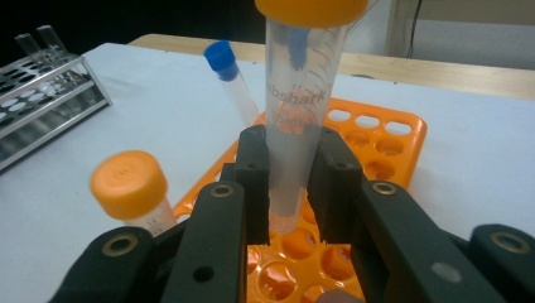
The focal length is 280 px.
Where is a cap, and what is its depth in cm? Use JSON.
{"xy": [220, 56], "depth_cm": 15.4}
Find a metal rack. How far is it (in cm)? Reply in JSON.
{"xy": [52, 91], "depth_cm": 33.7}
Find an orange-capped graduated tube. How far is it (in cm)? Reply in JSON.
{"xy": [129, 183], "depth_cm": 8.2}
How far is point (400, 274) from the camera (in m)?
0.052
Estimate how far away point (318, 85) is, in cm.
6.3
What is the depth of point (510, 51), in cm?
148.8
